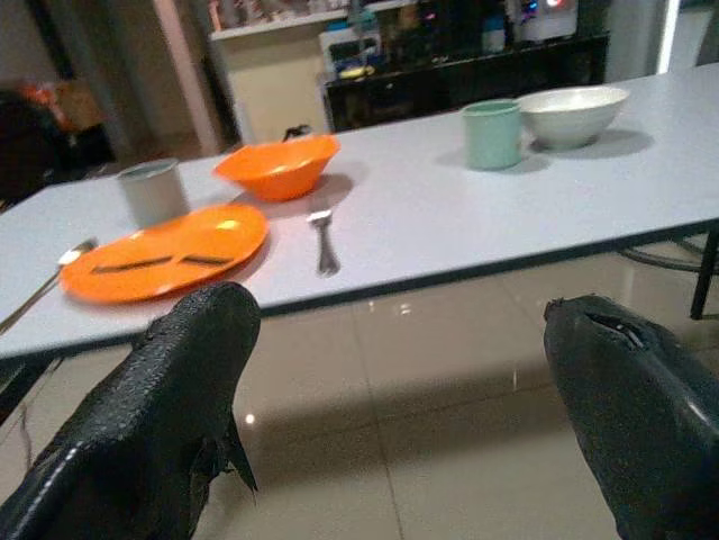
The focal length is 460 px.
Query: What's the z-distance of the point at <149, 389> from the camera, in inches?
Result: approx. 2.4 inches
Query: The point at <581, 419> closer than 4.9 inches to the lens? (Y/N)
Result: Y
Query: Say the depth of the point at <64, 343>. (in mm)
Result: approx. 400 millimetres
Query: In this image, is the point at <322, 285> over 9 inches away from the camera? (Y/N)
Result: Y
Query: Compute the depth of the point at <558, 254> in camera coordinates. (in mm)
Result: approx. 411 millimetres
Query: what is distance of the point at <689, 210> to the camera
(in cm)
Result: approx. 43.4 centimetres
